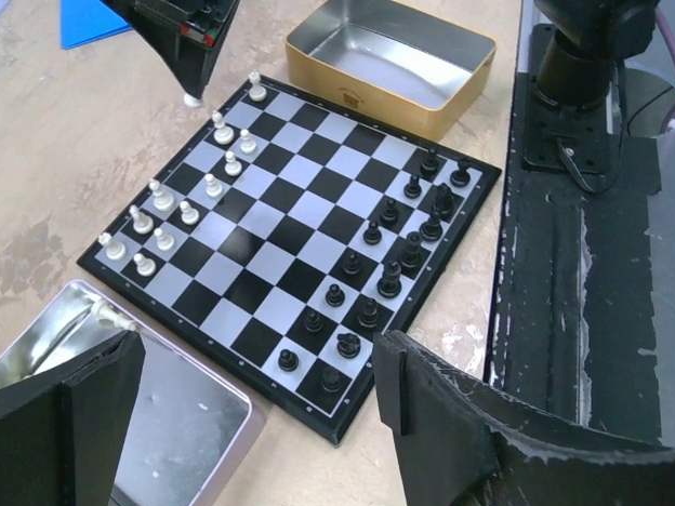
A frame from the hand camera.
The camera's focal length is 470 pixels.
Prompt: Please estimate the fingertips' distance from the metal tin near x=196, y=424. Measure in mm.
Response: 239mm

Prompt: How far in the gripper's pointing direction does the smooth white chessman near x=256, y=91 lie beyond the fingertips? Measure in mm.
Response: 388mm

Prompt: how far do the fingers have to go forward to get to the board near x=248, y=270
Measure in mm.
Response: 183mm

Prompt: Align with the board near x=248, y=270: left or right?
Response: left

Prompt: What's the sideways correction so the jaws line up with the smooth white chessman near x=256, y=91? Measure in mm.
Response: 25mm to the left

